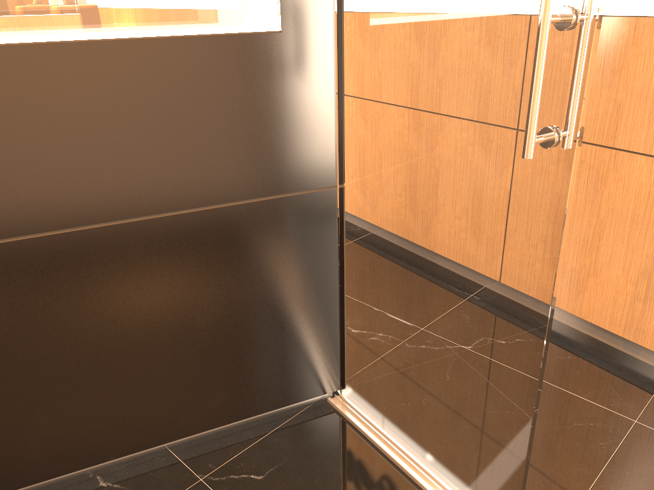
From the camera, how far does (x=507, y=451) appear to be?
160cm

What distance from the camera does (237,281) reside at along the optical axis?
6.41 ft

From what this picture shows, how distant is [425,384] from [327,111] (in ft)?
3.11

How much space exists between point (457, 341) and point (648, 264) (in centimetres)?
122

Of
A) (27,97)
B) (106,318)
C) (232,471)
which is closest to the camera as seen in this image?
(27,97)

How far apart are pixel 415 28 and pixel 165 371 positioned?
1369mm

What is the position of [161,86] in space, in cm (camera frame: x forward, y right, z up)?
(162, -47, 45)

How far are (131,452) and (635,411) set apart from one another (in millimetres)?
1947

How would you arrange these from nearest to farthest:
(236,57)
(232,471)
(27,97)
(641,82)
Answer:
(27,97), (236,57), (232,471), (641,82)

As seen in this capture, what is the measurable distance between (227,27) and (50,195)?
2.28 feet

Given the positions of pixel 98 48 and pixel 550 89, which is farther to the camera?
pixel 98 48

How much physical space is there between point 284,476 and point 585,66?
1.60 metres

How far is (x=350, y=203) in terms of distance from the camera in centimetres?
194

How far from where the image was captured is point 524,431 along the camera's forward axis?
1528mm

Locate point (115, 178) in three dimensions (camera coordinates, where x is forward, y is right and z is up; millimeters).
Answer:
(1661, -621, 194)

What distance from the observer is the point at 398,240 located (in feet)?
5.80

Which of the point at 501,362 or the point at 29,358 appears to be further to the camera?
the point at 29,358

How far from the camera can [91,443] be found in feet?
6.39

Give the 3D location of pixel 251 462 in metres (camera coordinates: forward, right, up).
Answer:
(2.05, -0.27, -0.79)

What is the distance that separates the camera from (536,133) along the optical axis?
4.16ft

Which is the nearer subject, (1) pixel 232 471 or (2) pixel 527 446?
(2) pixel 527 446

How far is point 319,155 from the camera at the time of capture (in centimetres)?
191

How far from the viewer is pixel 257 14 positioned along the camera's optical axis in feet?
5.46
